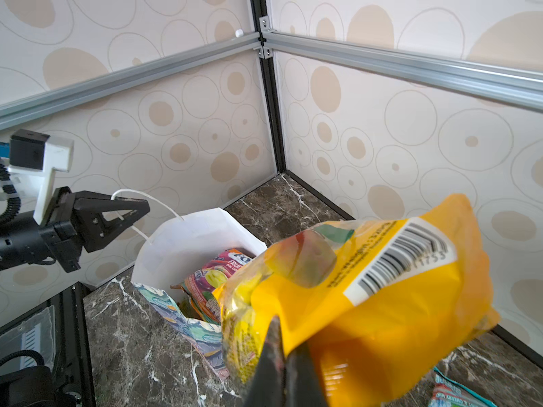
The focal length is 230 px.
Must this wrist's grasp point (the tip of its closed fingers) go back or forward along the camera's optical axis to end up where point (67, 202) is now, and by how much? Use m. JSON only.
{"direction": "forward", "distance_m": 0.205}

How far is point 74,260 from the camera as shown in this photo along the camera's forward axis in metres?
0.291

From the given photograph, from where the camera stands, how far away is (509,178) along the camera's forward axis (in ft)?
1.116

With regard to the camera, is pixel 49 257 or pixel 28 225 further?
pixel 49 257

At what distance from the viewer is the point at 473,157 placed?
36.7 centimetres

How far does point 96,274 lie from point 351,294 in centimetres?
86.1

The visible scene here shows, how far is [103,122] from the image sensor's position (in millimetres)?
542

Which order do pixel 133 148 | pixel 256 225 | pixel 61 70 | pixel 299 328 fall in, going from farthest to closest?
pixel 256 225, pixel 133 148, pixel 61 70, pixel 299 328

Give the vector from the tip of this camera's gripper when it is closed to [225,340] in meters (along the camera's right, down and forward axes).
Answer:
(-0.025, 0.007, 0.008)

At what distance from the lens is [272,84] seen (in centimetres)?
71.0

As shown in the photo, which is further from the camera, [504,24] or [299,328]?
[504,24]

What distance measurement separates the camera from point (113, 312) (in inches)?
24.26

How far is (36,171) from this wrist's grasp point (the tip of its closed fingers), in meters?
0.317

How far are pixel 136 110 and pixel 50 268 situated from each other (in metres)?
0.452

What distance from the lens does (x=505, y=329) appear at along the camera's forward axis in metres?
0.460

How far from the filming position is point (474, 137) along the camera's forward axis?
13.92 inches

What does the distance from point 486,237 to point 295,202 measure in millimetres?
492

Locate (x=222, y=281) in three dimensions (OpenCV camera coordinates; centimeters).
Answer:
(-8.2, 12.4, 39.5)

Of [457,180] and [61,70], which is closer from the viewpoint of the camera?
[457,180]

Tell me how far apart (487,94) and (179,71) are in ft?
1.936

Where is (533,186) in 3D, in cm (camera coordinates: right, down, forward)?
(39.9, -2.5, 32.0)

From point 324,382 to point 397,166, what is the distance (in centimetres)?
52.7

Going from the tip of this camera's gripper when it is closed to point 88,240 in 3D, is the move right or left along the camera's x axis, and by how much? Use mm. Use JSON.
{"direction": "left", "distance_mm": 242}

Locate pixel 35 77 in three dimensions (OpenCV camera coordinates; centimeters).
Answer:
(-43.7, -22.0, 45.1)

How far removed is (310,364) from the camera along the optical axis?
6.8 cm

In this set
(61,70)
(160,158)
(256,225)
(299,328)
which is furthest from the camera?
(256,225)

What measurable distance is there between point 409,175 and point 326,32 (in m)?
0.346
